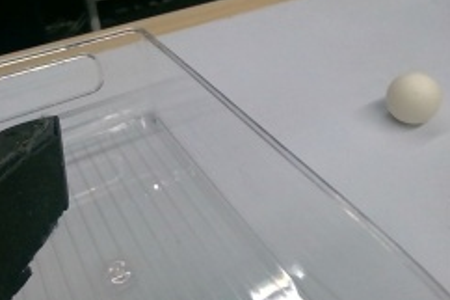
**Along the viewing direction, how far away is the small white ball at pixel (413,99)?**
29.6 cm

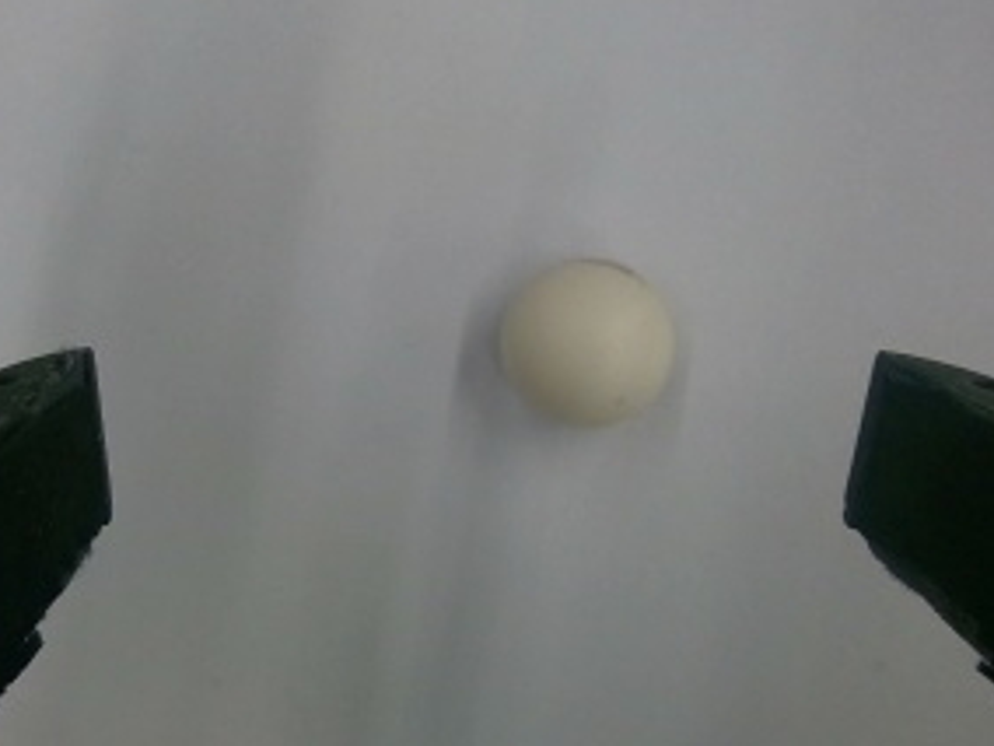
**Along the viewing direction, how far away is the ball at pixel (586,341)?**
16.0 cm

